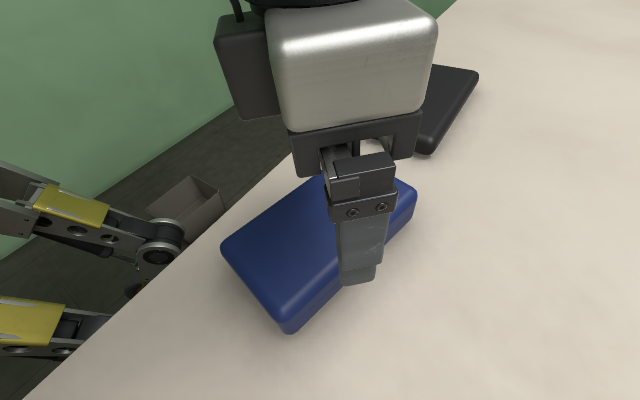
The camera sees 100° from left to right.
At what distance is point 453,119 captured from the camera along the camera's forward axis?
1.259ft

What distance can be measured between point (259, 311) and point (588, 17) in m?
0.92

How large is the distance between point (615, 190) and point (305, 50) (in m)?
0.41

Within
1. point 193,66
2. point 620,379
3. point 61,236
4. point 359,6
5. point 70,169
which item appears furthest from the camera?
point 193,66

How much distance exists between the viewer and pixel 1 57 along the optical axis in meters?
1.06

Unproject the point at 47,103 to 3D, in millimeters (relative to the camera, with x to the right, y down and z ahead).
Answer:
(-1219, -432, 1212)

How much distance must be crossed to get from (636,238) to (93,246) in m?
0.97

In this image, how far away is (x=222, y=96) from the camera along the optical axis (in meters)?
1.93

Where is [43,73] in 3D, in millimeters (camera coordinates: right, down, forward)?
(-1191, -545, 1166)

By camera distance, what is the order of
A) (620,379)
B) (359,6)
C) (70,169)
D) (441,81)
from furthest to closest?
(70,169), (441,81), (620,379), (359,6)

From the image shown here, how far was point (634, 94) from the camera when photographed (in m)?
0.41

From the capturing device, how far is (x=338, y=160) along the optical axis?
93 mm

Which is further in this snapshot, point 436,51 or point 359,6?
point 436,51

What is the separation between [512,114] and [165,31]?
1.75m

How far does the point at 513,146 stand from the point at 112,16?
5.693 feet

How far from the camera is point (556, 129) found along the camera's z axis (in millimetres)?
376

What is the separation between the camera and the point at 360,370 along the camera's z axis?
0.21 metres

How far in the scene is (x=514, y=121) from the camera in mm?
396

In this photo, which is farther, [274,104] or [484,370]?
[484,370]

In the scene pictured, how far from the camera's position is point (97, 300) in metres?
1.10

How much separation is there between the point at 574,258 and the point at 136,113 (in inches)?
73.75

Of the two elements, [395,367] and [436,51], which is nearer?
[395,367]

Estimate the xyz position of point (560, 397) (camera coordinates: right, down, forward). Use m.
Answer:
(0.170, 0.139, 0.191)
